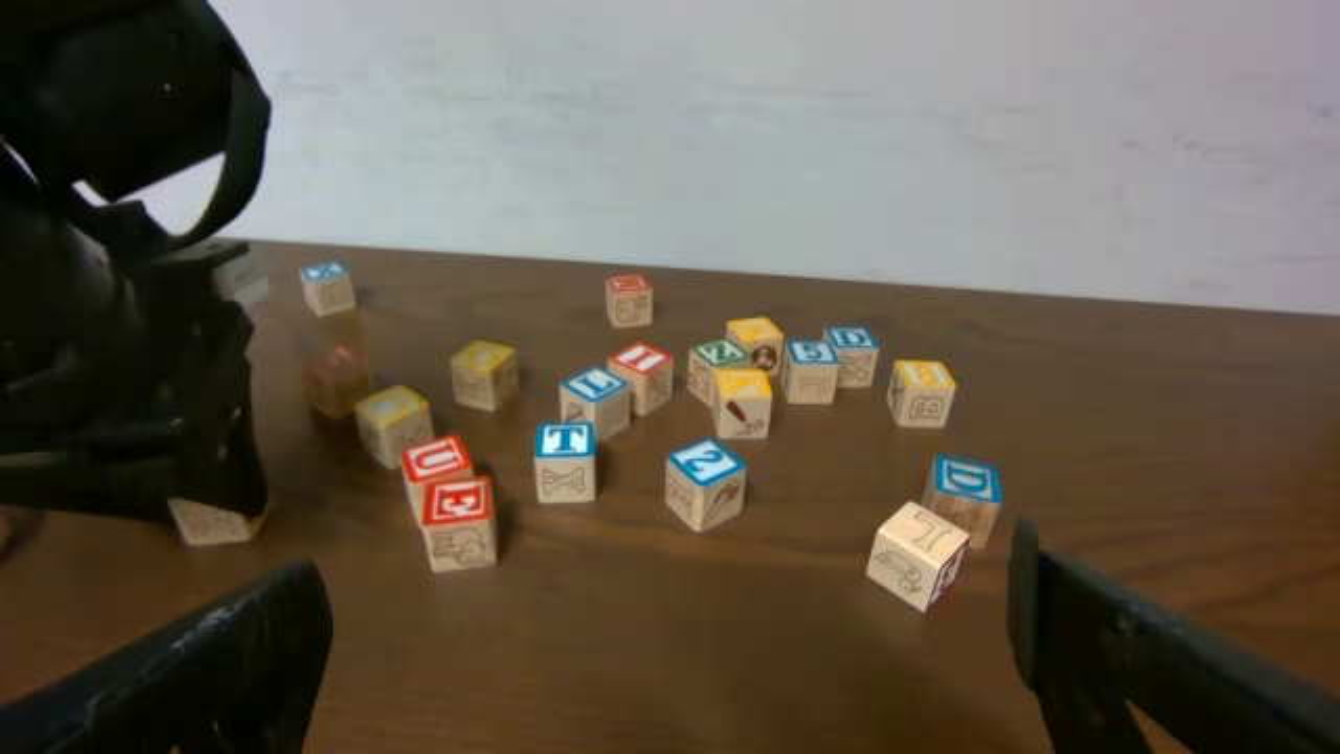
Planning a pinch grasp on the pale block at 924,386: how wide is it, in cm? It's about 3.7 centimeters across.
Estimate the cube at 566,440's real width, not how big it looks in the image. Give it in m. Close to 0.030 meters.
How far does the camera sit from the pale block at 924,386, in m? I'd estimate 0.408 meters.
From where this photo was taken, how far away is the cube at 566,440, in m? About 0.348 meters from the camera.
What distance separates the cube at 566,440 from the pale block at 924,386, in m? ~0.216 meters
